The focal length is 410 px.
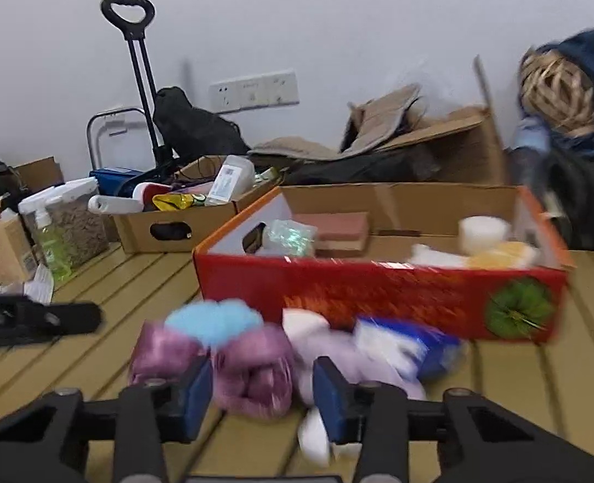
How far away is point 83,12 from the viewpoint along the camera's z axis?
3.572 feet

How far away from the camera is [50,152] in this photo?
1.353 metres

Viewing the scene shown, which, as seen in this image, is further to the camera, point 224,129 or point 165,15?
point 165,15

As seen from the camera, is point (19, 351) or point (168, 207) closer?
point (19, 351)

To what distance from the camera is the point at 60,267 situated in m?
0.549

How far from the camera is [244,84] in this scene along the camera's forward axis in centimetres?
106.8

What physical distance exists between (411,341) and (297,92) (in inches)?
36.34

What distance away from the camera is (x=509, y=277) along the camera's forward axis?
274mm

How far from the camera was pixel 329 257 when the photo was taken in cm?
48.3

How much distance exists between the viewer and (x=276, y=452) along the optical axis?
0.234 m

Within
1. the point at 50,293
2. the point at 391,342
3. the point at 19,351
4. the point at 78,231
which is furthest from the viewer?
the point at 78,231

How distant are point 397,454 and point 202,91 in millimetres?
1187

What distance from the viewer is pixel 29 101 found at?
1285 millimetres

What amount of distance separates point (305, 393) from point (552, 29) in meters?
1.025

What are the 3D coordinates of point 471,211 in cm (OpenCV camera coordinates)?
(22.1, -4.0, 48.2)

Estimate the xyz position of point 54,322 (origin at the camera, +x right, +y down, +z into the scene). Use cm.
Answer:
(-11.7, 3.8, 17.0)

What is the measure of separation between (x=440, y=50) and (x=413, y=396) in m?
0.913

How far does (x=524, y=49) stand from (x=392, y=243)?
28.33 inches

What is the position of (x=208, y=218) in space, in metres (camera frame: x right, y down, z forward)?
(-0.118, -0.032, 0.538)

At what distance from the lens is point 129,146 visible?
4.080 feet

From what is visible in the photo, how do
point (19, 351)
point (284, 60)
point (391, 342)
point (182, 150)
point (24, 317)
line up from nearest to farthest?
point (24, 317), point (391, 342), point (19, 351), point (182, 150), point (284, 60)

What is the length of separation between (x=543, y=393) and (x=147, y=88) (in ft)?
3.540
